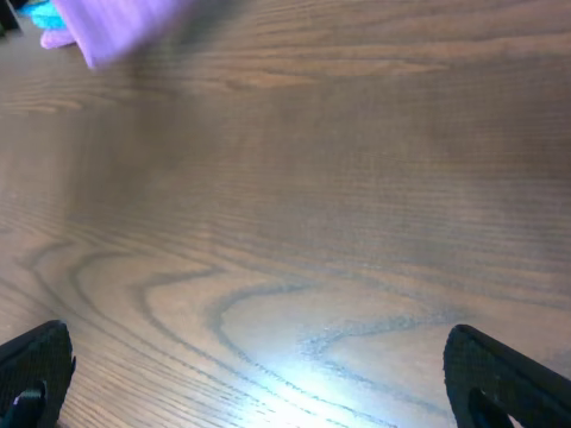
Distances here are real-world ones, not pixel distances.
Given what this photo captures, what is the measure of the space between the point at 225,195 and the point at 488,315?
0.748 feet

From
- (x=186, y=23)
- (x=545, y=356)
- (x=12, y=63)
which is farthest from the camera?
(x=12, y=63)

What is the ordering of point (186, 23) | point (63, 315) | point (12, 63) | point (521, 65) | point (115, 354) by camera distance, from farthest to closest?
1. point (12, 63)
2. point (186, 23)
3. point (63, 315)
4. point (115, 354)
5. point (521, 65)

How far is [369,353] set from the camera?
274mm

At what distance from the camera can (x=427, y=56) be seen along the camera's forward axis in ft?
1.012

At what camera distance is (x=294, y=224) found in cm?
32.3

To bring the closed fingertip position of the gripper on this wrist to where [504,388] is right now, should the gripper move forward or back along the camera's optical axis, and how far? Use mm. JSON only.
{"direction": "back", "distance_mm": 19}

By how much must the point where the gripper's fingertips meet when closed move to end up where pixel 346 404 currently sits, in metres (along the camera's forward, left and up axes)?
(0.177, -0.050, -0.098)

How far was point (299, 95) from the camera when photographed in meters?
0.352

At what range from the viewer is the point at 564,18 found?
27.4 centimetres

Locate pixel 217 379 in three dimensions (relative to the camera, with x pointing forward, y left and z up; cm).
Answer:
(31.8, 5.7, -13.8)

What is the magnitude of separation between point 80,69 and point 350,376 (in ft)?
1.739

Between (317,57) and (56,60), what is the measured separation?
1.461 feet

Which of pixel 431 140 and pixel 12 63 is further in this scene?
pixel 12 63

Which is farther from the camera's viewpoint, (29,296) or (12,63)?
(12,63)

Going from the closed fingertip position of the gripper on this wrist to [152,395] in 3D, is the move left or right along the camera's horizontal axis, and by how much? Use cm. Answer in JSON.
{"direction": "left", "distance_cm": 11.2}

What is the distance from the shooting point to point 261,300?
0.319 m

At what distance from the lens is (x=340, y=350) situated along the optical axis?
11.11 inches

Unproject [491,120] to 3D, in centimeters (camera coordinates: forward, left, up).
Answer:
(27.7, -14.2, 6.5)

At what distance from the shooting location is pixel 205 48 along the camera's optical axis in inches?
16.58

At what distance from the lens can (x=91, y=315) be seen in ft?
1.307

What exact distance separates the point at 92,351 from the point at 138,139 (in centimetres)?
23.6

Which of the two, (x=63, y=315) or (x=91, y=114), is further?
(x=91, y=114)

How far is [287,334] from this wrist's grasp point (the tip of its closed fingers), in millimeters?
216

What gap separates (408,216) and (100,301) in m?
0.320

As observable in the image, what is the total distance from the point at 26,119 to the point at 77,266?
0.965 feet

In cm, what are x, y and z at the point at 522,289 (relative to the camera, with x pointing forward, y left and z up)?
(24.6, -14.4, -4.6)
